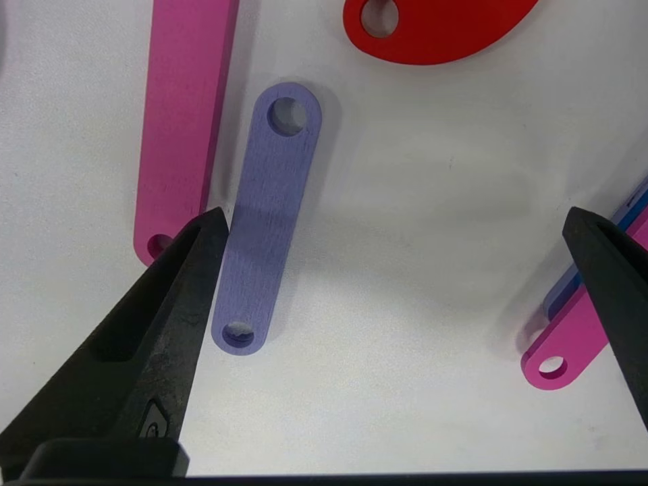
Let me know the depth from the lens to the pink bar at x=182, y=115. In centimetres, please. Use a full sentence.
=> The camera sees the pink bar at x=182, y=115 at a depth of 11.3 centimetres.
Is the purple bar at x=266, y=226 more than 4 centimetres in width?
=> no
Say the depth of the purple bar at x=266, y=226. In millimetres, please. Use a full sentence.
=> The depth of the purple bar at x=266, y=226 is 129 millimetres.
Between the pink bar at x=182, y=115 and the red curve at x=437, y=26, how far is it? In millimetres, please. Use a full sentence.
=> The actual distance between the red curve at x=437, y=26 and the pink bar at x=182, y=115 is close to 69 millimetres.
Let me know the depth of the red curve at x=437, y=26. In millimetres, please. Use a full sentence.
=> Along the camera's viewing axis, the red curve at x=437, y=26 is 107 millimetres out.
